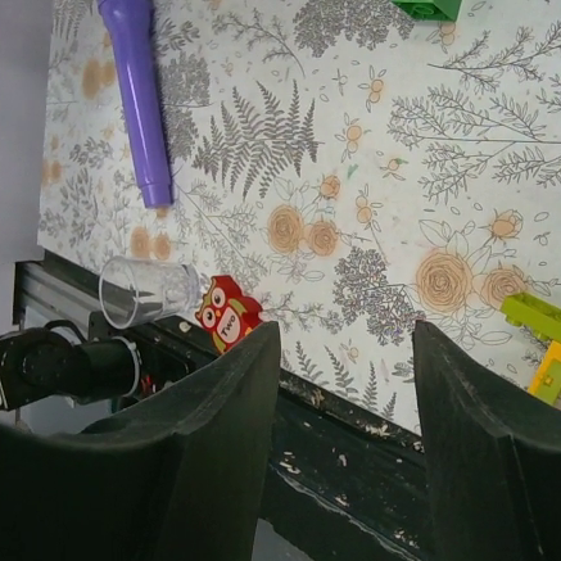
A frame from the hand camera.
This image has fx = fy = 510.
Along where the gripper points, the separation between its tips and the purple microphone near x=135, y=78 is 369mm.
Relative to my fingers, the purple microphone near x=135, y=78 is on my left.
